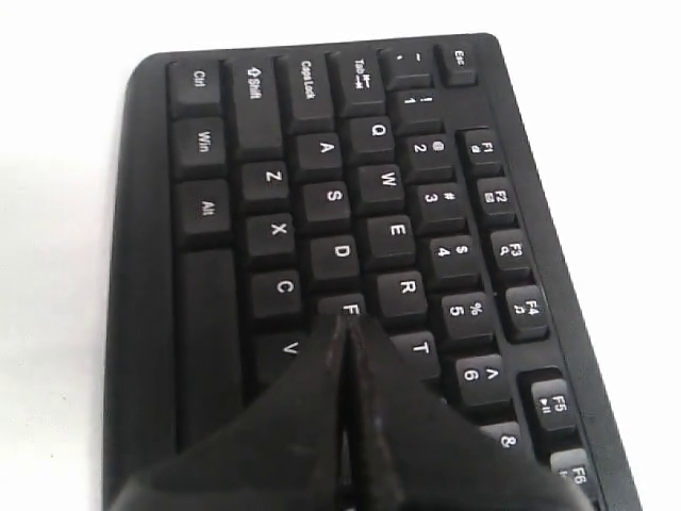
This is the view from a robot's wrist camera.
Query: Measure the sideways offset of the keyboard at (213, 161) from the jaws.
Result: 4.2 centimetres to the left
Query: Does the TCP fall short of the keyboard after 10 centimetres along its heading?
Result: nope
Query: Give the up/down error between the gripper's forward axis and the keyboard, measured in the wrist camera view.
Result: 3.6 centimetres up
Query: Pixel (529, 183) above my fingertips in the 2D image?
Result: yep
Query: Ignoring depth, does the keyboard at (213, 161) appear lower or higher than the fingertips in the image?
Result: higher
